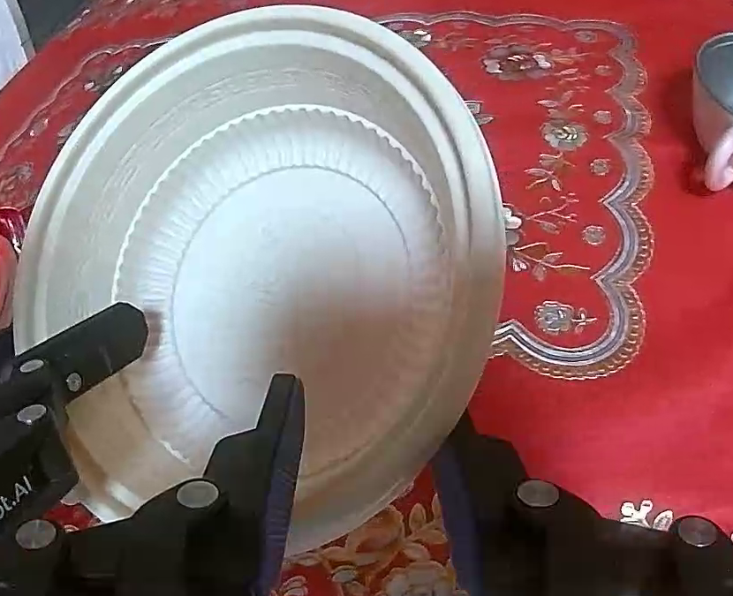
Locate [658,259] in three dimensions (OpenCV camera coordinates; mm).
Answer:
(132, -15, 221)

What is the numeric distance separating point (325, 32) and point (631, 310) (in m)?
0.165

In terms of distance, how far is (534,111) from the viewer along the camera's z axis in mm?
292

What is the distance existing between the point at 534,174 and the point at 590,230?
45mm

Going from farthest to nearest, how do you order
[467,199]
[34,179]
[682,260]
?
1. [34,179]
2. [682,260]
3. [467,199]

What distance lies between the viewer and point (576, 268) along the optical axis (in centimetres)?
22.9

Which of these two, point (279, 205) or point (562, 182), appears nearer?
point (279, 205)

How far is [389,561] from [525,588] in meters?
0.123

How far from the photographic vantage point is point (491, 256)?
0.112 m

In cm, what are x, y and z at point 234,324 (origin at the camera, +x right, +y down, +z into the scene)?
(-4.1, 0.9, 16.6)

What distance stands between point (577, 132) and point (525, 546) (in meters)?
0.253

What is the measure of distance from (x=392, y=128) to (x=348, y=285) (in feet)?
0.151

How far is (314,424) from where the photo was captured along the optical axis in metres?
0.148

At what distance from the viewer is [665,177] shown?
243mm

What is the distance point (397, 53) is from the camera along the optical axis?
0.413 ft

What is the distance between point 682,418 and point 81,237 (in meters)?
0.225

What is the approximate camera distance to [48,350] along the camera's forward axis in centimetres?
12.7

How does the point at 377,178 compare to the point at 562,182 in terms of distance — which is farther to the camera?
the point at 562,182

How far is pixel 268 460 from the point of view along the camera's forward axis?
0.310ft

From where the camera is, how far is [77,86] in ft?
1.569

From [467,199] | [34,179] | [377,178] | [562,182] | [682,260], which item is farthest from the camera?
[34,179]

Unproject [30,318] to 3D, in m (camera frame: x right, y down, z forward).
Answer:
(-0.104, 0.008, 0.146)

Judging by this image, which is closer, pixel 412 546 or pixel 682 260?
pixel 412 546
